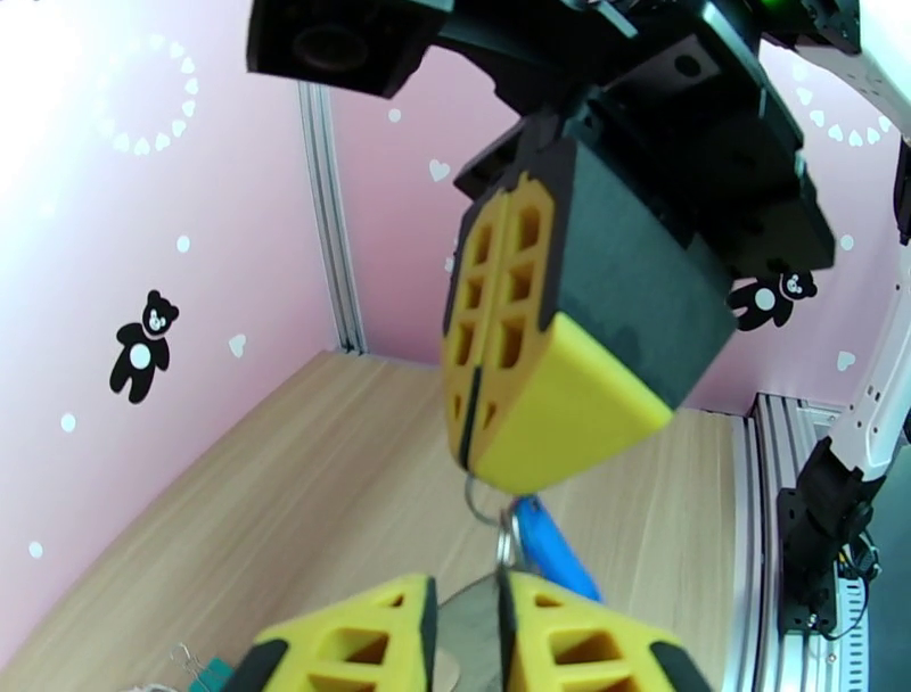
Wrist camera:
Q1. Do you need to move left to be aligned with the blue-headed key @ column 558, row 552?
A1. No

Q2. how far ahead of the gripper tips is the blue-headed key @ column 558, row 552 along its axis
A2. 0.010 m

